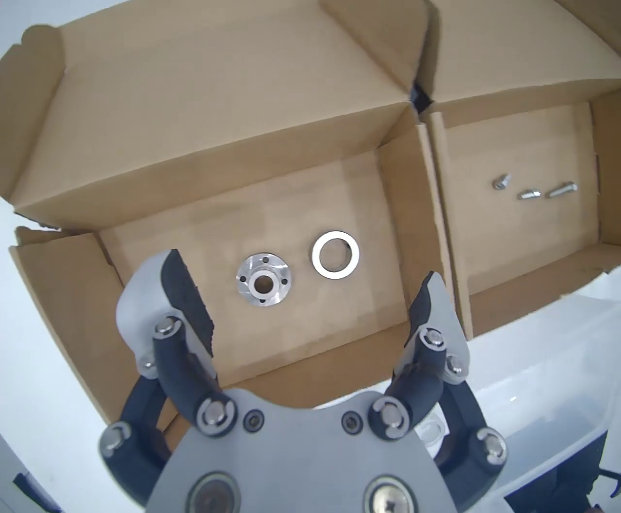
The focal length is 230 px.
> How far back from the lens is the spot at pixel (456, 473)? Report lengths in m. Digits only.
0.058
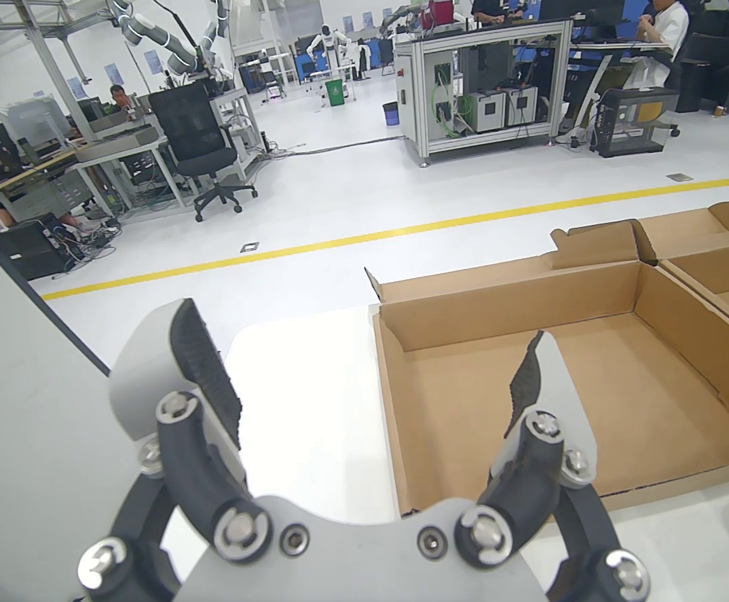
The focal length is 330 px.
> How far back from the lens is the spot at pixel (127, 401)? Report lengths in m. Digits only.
0.079
